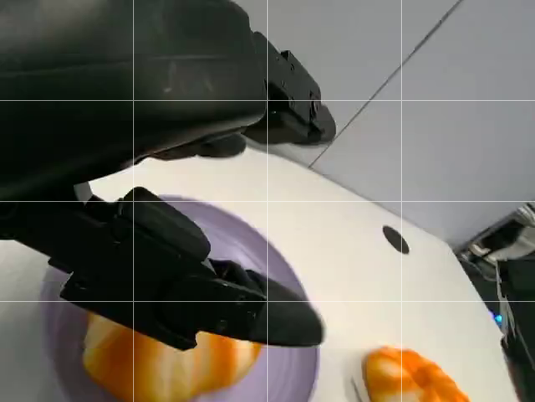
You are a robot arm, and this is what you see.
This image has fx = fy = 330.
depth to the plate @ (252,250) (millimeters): 292
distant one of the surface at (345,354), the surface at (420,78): surface at (420,78)
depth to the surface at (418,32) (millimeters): 351
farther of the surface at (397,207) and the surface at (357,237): surface at (397,207)
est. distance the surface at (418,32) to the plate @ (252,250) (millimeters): 292
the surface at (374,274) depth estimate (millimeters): 398
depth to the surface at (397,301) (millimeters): 385
